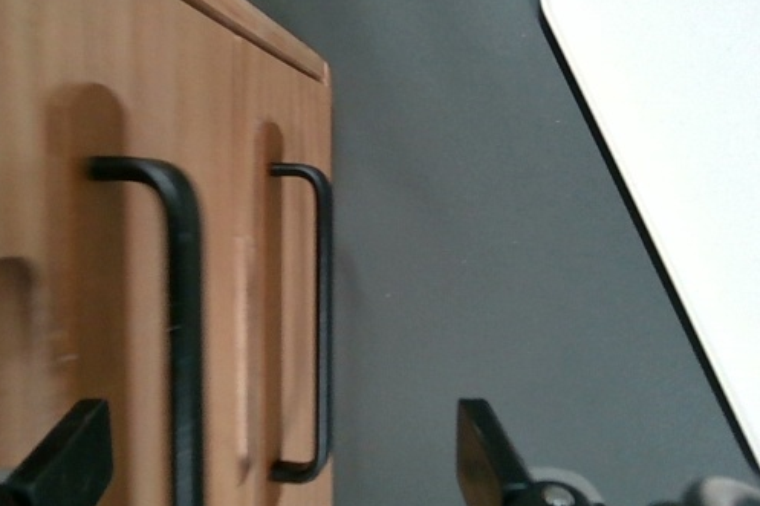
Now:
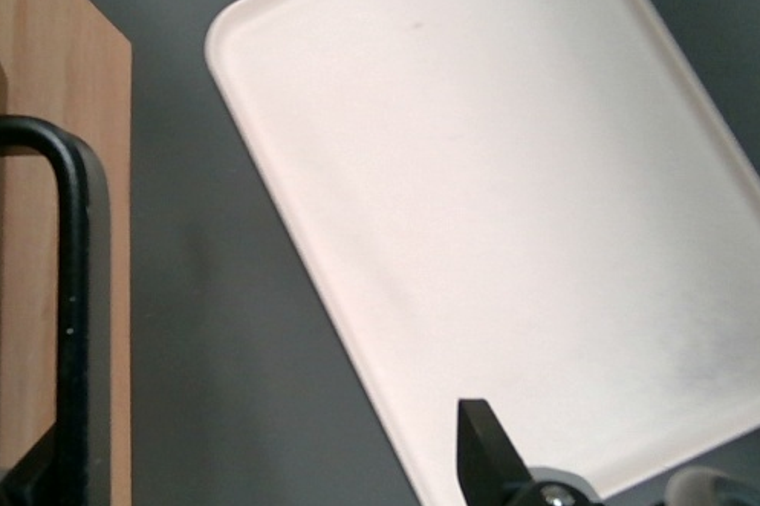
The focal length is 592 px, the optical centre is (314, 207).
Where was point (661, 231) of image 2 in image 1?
out of view
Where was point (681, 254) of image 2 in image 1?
out of view
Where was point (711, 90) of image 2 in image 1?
out of view
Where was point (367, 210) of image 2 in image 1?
[713, 166]
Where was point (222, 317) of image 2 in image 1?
[542, 266]
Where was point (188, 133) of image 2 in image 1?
[511, 81]
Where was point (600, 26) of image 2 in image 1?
out of view
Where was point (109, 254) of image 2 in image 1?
moved
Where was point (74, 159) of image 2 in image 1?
moved
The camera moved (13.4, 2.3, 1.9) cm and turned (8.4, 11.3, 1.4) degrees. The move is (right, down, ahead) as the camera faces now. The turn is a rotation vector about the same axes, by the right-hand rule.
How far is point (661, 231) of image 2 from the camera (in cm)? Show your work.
In image 1: out of view, so can't triangulate
Depth ≈ 35.4 cm
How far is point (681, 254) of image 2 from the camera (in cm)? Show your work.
In image 1: out of view, so can't triangulate
Depth ≈ 35.1 cm
